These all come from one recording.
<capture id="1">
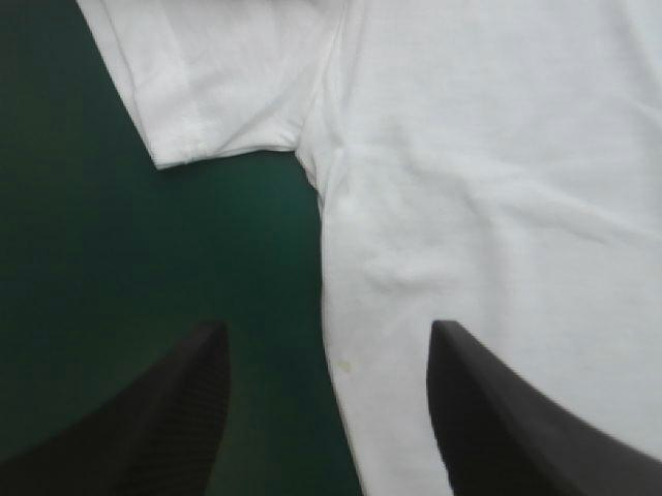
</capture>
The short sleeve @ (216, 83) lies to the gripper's left.
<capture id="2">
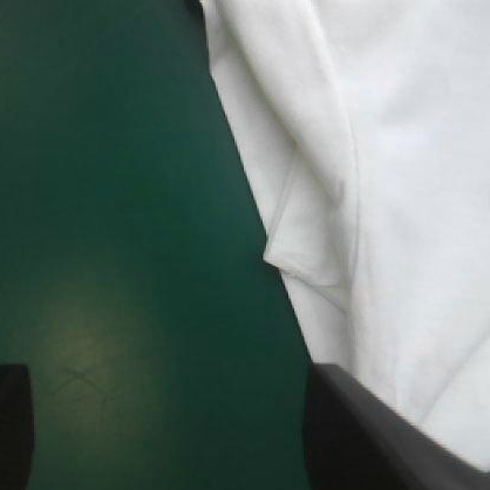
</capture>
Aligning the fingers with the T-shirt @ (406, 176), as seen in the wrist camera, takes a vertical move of 1.4 cm up.
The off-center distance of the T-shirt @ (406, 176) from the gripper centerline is 10.3 cm right.
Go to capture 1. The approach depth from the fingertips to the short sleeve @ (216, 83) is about 14.3 cm.
